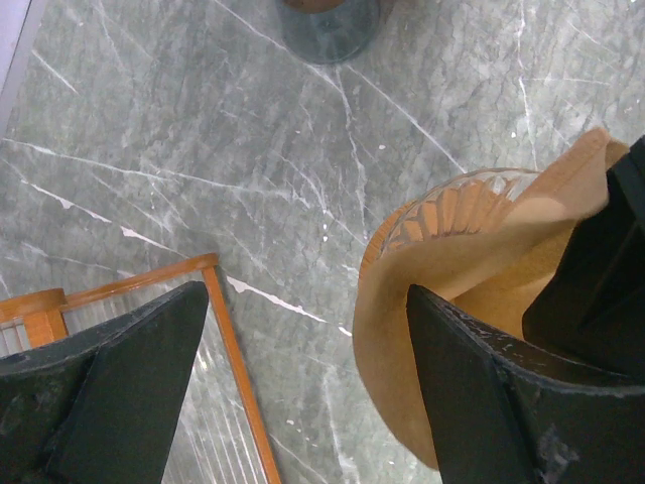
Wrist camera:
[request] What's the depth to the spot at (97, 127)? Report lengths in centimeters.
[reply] 38.0 cm
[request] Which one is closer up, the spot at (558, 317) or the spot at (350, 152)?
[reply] the spot at (558, 317)
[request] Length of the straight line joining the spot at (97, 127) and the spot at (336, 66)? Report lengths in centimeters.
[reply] 23.7 cm
